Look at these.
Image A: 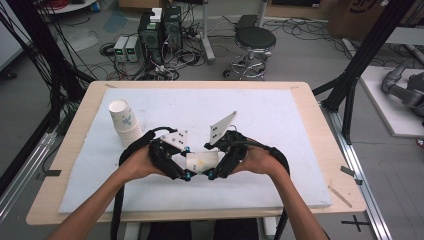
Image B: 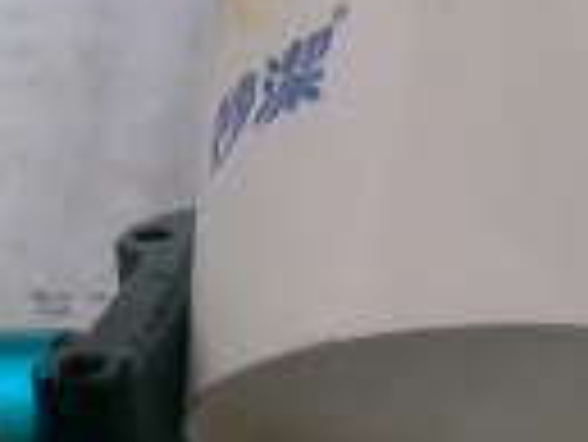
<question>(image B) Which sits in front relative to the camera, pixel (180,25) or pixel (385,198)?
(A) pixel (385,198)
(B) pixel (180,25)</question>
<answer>A</answer>
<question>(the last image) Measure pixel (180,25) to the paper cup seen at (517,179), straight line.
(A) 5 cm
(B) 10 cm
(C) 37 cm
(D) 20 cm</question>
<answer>D</answer>
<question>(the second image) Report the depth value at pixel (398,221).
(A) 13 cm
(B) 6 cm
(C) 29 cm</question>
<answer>B</answer>
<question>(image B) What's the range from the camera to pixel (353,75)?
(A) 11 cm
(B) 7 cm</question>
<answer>B</answer>
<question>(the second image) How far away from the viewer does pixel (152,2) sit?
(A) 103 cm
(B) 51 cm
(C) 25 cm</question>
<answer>C</answer>
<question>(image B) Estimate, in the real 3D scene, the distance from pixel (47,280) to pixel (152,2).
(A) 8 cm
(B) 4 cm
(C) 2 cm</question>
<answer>A</answer>
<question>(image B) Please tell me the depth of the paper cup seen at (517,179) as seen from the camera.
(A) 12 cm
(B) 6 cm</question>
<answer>B</answer>
